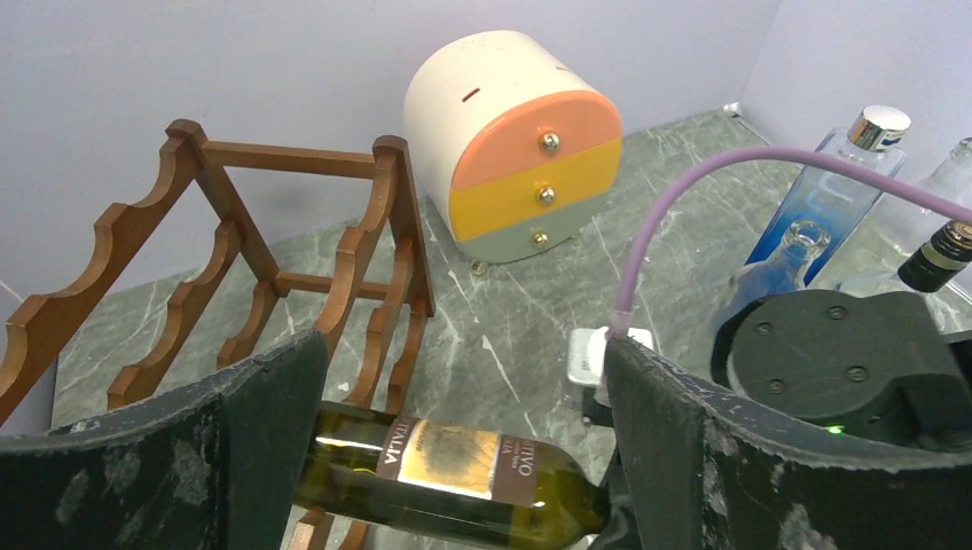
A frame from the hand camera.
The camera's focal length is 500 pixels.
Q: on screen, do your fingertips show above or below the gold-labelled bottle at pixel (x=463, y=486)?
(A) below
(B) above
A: B
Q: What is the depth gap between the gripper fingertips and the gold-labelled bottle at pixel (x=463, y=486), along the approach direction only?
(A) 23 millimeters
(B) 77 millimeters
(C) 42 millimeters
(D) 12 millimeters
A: D
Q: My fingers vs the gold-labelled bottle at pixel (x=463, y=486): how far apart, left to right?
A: left 7 millimeters
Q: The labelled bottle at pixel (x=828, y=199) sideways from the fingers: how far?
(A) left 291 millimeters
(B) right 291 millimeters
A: B
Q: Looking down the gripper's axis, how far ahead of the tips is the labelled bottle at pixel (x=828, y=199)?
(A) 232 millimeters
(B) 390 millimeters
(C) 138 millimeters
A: A
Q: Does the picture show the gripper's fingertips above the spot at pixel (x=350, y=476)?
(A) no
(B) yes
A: B
